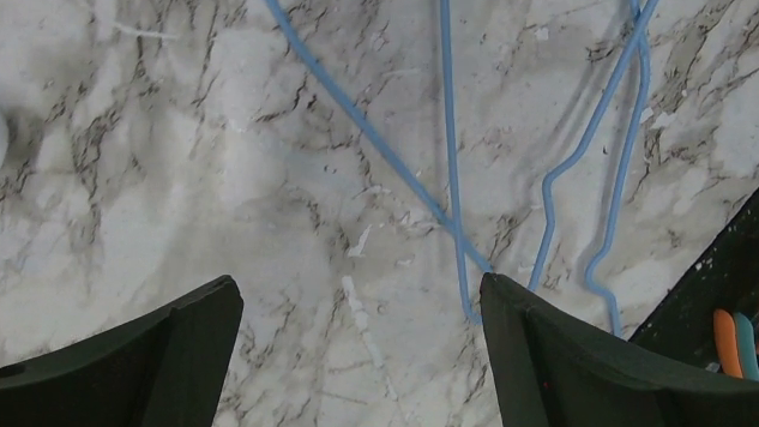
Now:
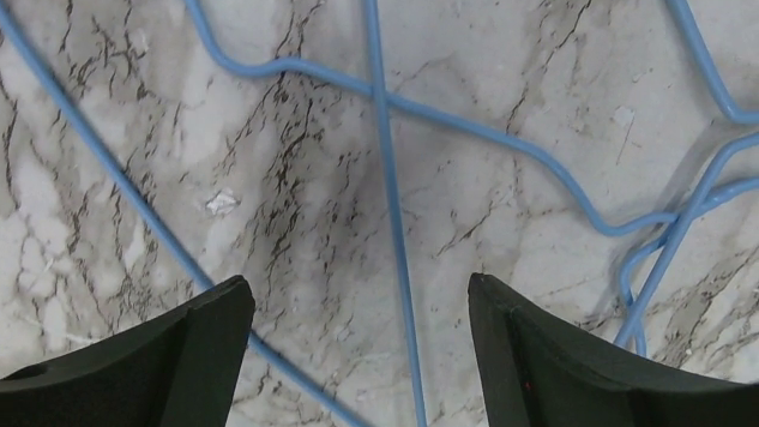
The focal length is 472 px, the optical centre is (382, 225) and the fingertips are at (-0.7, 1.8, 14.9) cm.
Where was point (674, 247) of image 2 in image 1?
out of view
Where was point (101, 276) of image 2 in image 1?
out of view
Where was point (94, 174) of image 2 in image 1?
out of view
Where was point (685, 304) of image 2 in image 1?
[684, 37]
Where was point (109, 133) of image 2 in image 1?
out of view
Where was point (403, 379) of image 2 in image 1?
[429, 102]
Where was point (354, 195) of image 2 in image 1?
out of view
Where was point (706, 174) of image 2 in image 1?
out of view
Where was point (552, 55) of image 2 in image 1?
out of view
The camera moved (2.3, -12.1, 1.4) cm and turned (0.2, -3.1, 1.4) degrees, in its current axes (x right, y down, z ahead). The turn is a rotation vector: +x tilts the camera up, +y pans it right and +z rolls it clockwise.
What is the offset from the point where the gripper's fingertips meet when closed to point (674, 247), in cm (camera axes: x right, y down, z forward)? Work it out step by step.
In image 1: out of view, so can't triangulate
Estimated depth ~ 16.9 cm
Right of the camera = (x - centre x) * depth / focal length = (674 - 382) * 16.9 / 472 = 10.5 cm
Down from the camera = (y - centre y) * depth / focal length = (247 - 225) * 16.9 / 472 = 0.8 cm
Offset = (right, down, depth) - fingertips = (10.5, 0.8, 16.9) - (-0.7, 1.8, 14.9) = (11.2, -1.0, 2.0) cm
Between the fingers? no
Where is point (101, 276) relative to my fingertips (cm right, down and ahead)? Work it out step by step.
In image 1: out of view, so can't triangulate
Estimated depth ~ 17.2 cm
Right of the camera ~ -10.4 cm
Down from the camera ~ 1.9 cm
Offset = (right, down, depth) - fingertips = (-10.4, 1.9, 17.2) - (-0.7, 1.8, 14.9) = (-9.7, 0.1, 2.3) cm
Between the fingers? no
